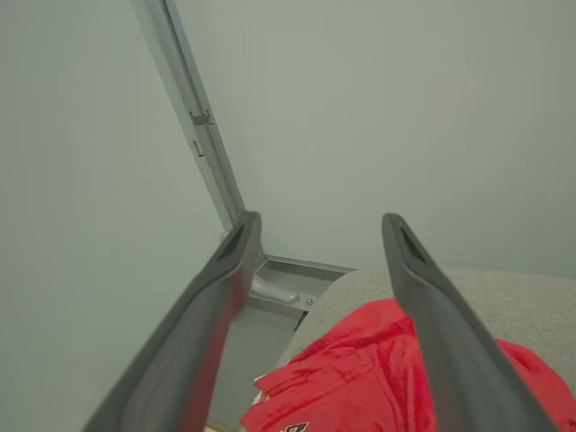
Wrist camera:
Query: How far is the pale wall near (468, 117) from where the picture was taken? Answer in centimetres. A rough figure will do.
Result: 45cm
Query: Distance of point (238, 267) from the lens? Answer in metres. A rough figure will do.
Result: 0.08m
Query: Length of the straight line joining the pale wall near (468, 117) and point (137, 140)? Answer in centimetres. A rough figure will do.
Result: 54cm
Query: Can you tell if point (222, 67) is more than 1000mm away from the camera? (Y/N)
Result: N
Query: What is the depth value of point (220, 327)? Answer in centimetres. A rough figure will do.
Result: 8cm
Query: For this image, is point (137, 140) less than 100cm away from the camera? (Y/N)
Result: Y
